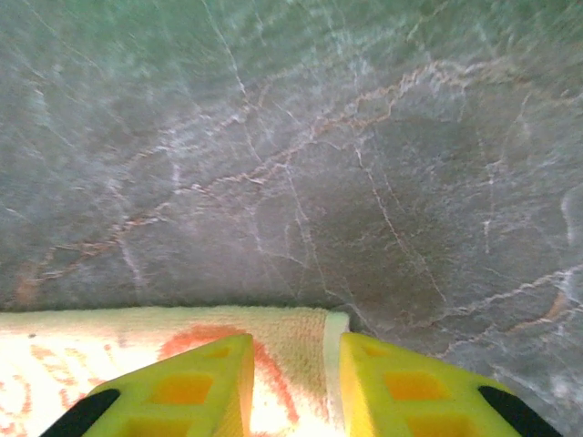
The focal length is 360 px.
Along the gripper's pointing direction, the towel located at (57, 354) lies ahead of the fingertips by 33mm.
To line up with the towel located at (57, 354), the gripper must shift left.
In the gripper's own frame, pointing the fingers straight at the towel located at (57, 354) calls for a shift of 95mm left and 39mm down.
